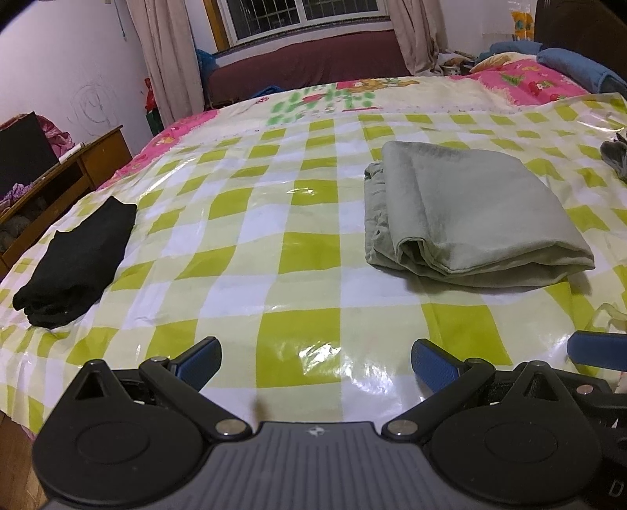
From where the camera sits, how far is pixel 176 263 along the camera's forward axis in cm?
30.2

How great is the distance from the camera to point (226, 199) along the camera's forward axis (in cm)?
37.3

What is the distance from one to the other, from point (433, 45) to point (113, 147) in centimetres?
223.8

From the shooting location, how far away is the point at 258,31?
6.112 feet

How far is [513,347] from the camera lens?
0.155 meters

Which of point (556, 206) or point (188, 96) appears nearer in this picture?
point (556, 206)

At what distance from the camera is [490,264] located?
0.185 m

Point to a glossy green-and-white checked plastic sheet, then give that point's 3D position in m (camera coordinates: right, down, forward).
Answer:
[297,251], at (-0.014, -0.017, 0.268)

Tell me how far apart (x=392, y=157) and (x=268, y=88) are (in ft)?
6.156

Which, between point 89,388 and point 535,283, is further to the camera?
point 535,283

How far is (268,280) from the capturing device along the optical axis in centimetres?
24.3

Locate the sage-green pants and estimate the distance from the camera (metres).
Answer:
(470, 212), 0.244 metres

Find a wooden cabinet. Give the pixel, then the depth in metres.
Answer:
(82, 165), 1.053 metres

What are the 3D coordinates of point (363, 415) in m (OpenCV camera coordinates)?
(0.027, 0.080, 0.144)

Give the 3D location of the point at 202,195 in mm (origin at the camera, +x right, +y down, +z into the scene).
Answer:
(-166, -111, 406)

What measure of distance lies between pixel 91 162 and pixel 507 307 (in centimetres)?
167.8

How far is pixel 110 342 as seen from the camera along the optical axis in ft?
0.747

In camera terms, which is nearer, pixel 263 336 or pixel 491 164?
pixel 263 336

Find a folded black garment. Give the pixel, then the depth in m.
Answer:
[78,267], 0.304 m

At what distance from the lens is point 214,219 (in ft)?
1.139

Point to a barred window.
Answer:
[301, 15]

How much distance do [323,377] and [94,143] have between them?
5.390ft
